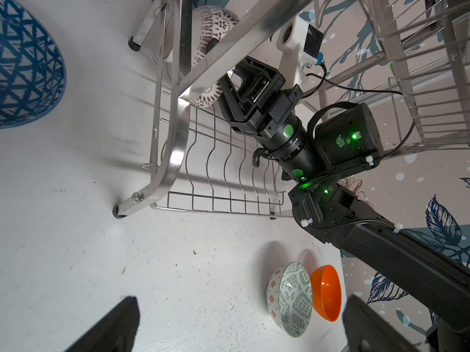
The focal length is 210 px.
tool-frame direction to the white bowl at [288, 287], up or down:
Down
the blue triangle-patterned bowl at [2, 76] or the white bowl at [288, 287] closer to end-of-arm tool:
The blue triangle-patterned bowl
